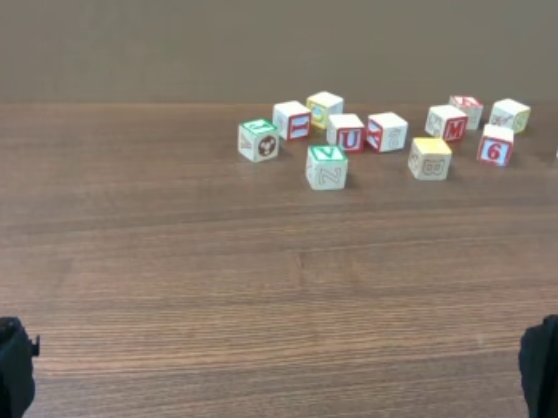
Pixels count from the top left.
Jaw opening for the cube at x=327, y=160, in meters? 0.036 meters
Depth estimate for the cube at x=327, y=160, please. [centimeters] 46.1 centimeters
